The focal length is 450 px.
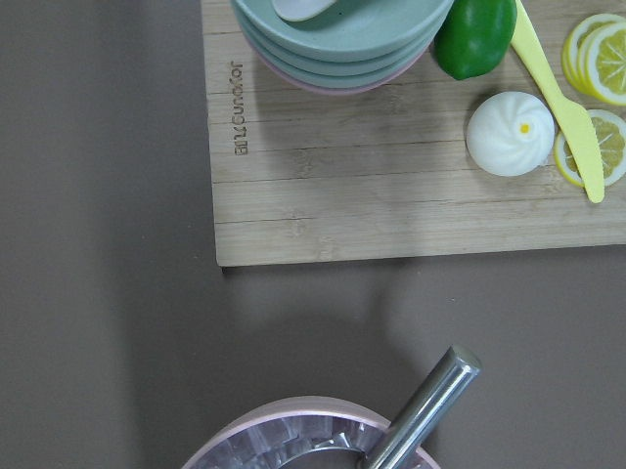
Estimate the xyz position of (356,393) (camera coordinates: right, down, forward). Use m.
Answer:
(0.033, 0.127, 0.357)

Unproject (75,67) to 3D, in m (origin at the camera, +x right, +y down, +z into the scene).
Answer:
(-0.187, -0.130, 0.354)

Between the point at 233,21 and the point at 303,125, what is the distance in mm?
93

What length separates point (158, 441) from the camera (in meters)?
0.36

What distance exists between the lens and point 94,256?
358 millimetres

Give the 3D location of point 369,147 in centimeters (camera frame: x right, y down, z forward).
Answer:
(4.1, -6.4, 33.8)

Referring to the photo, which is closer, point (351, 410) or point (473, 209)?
point (351, 410)

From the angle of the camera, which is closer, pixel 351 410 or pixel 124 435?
pixel 351 410

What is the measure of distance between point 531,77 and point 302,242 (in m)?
0.21

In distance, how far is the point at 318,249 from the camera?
341 millimetres

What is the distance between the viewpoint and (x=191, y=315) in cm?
35.8

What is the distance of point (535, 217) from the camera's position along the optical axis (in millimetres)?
341

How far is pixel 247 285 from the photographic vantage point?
35.6 cm

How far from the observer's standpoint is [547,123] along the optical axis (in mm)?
306

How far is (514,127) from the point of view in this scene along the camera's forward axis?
0.30m

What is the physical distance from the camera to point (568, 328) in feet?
1.15

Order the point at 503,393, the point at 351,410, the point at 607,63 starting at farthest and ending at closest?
the point at 503,393 → the point at 607,63 → the point at 351,410

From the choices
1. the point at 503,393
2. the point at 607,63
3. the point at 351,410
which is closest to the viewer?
the point at 351,410

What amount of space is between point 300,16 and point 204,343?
9.75 inches

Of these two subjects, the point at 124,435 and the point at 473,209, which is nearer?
the point at 473,209

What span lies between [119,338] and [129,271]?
55 mm

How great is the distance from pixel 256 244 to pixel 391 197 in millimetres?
108

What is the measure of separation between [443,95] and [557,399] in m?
0.25
